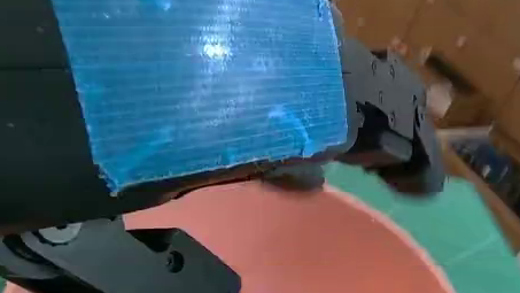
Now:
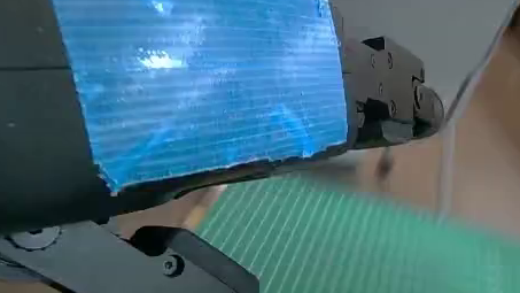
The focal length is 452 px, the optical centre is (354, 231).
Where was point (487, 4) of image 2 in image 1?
out of view
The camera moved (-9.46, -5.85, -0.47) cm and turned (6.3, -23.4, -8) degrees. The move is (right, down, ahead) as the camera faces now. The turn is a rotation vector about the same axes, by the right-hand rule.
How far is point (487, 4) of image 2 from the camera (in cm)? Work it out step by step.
Match in image 1: out of view, so can't triangulate
Depth: about 81.2 cm
